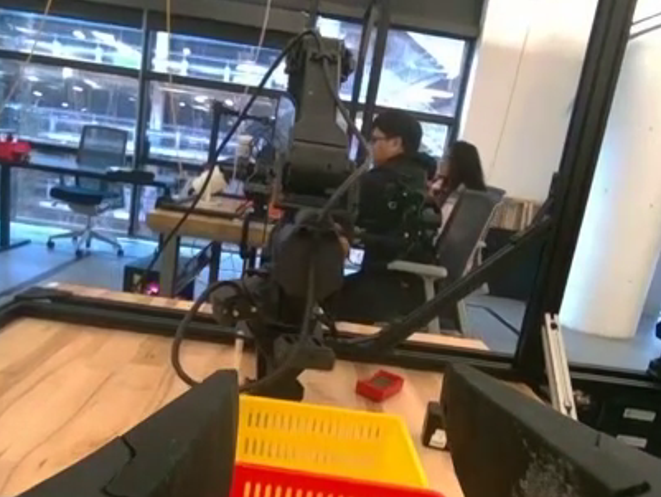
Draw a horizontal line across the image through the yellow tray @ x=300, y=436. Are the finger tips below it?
No.
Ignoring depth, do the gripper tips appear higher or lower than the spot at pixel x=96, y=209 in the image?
In the image, the gripper tips appear lower than the spot at pixel x=96, y=209.
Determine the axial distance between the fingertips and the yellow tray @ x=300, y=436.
I'd say 30.1 cm.
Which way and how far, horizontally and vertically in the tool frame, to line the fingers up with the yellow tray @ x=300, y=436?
Move 0.9 cm left and 22.3 cm down.
